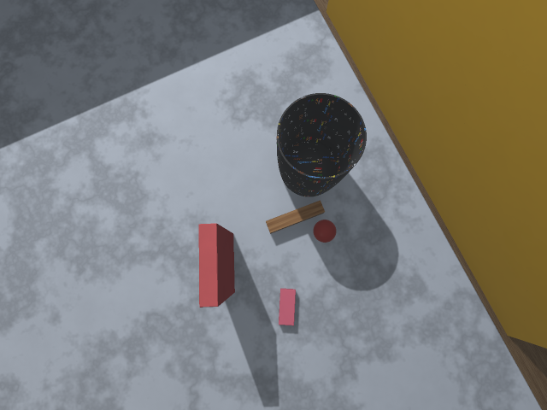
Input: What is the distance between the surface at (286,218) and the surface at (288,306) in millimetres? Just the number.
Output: 148
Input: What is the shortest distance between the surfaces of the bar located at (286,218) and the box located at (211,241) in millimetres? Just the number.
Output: 61
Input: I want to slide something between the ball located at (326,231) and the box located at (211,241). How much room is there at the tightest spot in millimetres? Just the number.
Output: 140
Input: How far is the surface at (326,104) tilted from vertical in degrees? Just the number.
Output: 0
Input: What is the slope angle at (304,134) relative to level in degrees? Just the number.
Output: 86
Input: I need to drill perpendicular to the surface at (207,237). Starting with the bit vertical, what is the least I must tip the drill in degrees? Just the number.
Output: 0
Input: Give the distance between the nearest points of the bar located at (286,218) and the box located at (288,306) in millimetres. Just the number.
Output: 96
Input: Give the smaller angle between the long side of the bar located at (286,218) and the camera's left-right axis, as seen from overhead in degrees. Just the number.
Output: 21
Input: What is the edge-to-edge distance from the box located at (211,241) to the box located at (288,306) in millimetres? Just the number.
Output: 78
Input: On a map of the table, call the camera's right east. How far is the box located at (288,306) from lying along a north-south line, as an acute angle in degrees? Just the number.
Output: 5
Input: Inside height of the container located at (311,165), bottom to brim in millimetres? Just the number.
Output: 169
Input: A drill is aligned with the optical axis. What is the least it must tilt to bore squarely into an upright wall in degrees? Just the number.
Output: 81
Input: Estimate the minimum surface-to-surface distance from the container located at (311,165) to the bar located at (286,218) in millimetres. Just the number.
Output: 10
